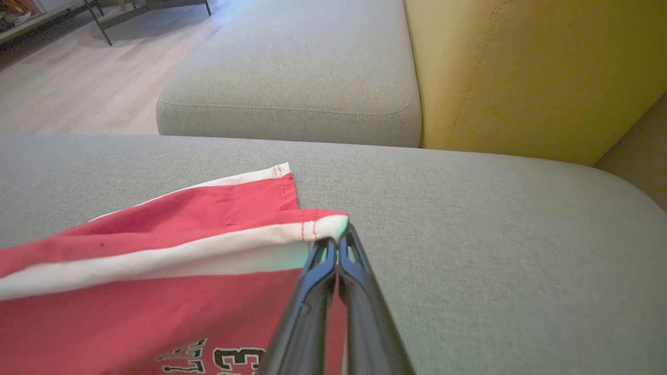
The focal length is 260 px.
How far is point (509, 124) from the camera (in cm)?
41.1
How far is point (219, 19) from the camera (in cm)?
181.9
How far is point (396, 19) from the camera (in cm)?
72.4
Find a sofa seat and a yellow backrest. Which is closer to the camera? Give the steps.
Sofa seat: pixel (299, 76), depth ≈ 50.4 cm
Yellow backrest: pixel (543, 69), depth ≈ 33.9 cm
Compare the depths: 33.9 < 50.4
Closer: yellow backrest
